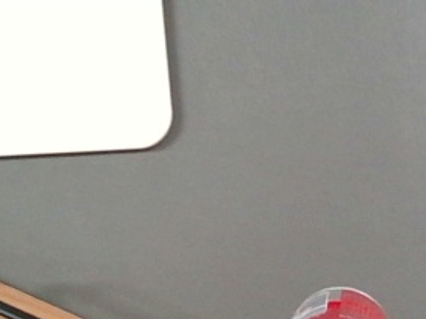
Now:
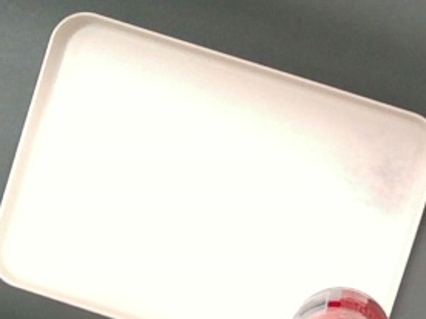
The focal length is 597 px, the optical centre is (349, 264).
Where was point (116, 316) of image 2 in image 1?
out of view
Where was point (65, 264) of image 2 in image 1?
out of view
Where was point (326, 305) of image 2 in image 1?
moved
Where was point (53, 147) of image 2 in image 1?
out of view
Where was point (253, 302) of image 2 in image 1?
[43, 97]
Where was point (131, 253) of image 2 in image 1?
out of view
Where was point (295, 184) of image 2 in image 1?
out of view
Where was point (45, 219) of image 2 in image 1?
out of view
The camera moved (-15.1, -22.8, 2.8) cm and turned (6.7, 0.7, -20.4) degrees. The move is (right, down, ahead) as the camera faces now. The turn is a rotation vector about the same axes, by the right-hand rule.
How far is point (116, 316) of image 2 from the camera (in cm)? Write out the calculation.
In image 1: out of view, so can't triangulate
Depth by eye ≈ 56.9 cm
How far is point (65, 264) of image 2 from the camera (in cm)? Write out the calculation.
In image 1: out of view, so can't triangulate
Depth by eye ≈ 56.7 cm
